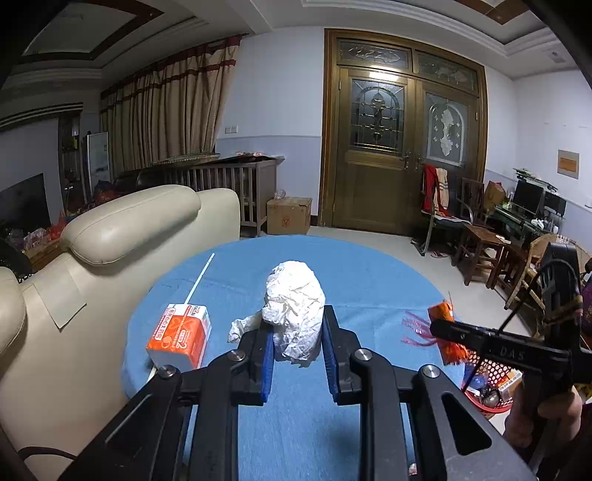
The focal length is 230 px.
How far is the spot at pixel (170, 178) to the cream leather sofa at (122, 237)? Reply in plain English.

I'd say 2.318 m.

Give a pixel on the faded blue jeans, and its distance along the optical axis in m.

The camera can't see the faded blue jeans from here.

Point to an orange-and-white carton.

(180, 335)

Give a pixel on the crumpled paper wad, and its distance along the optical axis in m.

(294, 315), 0.101 m

